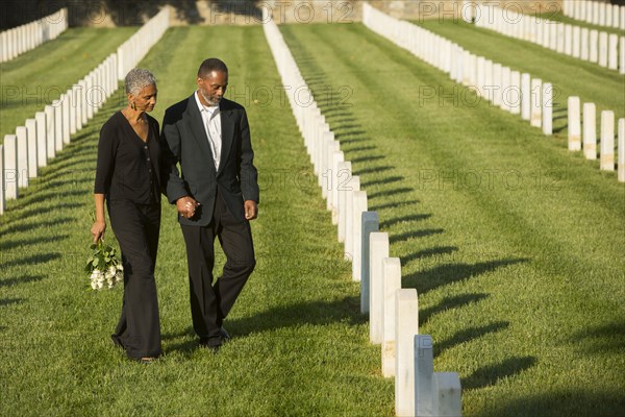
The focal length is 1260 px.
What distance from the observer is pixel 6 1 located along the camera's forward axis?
5256 cm

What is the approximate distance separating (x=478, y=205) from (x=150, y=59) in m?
23.8

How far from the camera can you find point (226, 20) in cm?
5525

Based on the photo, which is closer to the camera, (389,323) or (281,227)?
(389,323)

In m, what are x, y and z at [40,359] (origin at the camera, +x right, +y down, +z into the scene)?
(-2.07, 1.14, 9.55)

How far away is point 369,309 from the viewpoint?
10.8m

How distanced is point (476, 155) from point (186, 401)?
12460 mm

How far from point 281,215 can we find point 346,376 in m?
7.01

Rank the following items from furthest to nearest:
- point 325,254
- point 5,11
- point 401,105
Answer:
1. point 5,11
2. point 401,105
3. point 325,254

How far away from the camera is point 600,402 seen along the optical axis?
330 inches

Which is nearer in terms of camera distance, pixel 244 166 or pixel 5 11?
pixel 244 166

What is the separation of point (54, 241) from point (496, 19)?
34.3 meters

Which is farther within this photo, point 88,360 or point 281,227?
point 281,227

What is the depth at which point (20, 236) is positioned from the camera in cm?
1486

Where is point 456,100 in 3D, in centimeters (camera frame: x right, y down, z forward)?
(313, -234, 2727)

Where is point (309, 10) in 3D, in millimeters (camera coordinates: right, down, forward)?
(-114, -8658, 55094)

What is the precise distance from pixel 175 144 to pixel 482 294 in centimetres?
357

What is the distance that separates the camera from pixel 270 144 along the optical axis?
22000 millimetres

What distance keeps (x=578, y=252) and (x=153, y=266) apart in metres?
5.68

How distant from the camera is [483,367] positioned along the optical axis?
9234mm

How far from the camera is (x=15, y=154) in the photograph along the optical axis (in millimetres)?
17688

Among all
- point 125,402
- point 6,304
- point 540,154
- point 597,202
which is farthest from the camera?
point 540,154

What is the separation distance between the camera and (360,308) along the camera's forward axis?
11.2 meters
